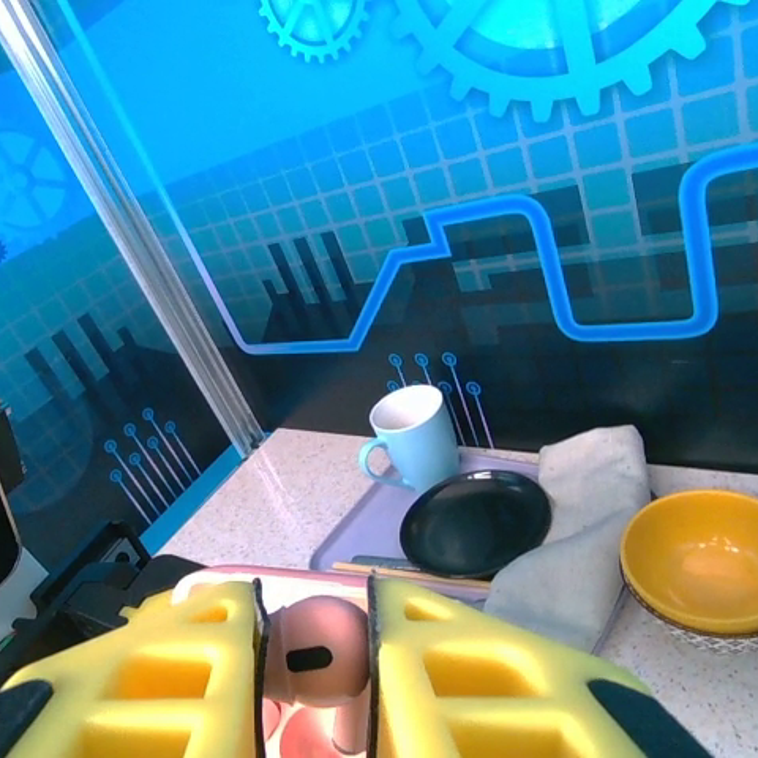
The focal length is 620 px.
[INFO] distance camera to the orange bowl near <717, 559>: 453 millimeters
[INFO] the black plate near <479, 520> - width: 147 millimeters
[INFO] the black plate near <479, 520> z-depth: 618 millimeters
